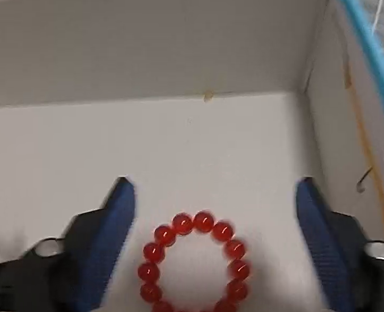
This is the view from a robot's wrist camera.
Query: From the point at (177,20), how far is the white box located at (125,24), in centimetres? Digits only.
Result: 3.4
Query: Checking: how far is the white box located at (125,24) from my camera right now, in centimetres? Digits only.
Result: 19.8
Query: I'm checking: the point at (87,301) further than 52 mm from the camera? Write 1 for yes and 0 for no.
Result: 1
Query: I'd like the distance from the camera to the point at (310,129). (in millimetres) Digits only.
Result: 239
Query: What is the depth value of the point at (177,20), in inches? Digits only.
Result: 7.7
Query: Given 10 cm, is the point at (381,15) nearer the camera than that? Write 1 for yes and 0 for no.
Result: 0
